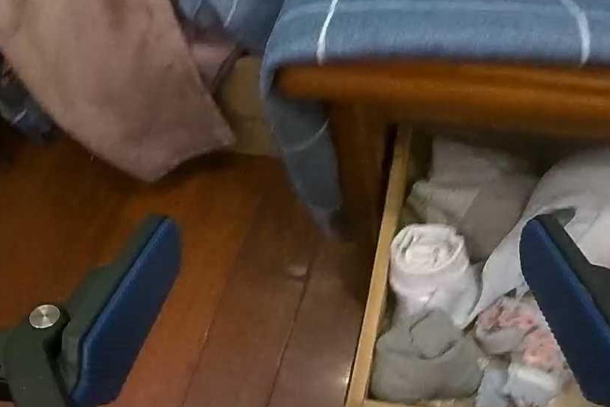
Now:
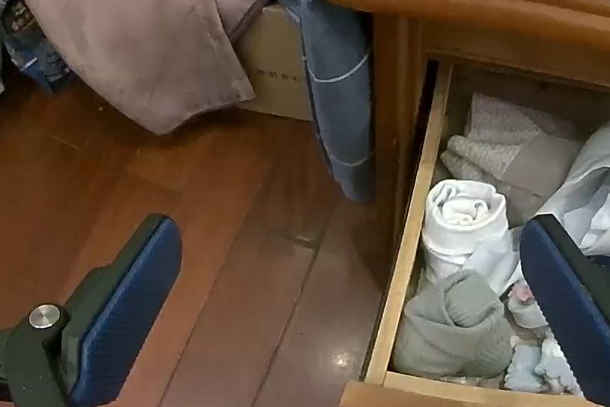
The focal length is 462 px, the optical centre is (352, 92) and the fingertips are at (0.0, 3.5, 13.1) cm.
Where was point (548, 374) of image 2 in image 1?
[513, 394]
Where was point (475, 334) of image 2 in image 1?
[440, 364]
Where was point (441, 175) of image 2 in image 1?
[407, 219]
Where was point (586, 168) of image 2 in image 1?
[537, 208]
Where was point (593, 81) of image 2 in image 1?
[539, 131]
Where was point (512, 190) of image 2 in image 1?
[474, 228]
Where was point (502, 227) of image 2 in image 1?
[462, 266]
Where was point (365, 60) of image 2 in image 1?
[326, 125]
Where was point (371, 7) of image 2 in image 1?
[321, 94]
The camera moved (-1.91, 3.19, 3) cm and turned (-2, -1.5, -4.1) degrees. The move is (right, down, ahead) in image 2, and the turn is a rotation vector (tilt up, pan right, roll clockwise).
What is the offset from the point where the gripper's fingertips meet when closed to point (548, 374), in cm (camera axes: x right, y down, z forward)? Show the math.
Match in image 1: (513, 394)
Lens distortion: too large to triangulate
Estimated depth ≈ 23.4 cm
Right of the camera ≈ 12.5 cm
Down from the camera ≈ 17.9 cm
Offset = (right, down, depth) − fingertips = (12.5, 17.9, 23.4) − (0.0, 3.5, 13.1) = (12.5, 14.4, 10.3) cm
If I closed now, would that point be between the fingertips? no
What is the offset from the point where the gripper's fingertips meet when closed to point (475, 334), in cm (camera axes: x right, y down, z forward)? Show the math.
Match in image 1: (440, 364)
Lens distortion: too large to triangulate
Estimated depth ≈ 22.8 cm
Right of the camera ≈ 6.9 cm
Down from the camera ≈ 13.6 cm
Offset = (right, down, depth) − fingertips = (6.9, 13.6, 22.8) − (0.0, 3.5, 13.1) = (6.9, 10.1, 9.7) cm
If I closed now, would that point be between the fingertips? no
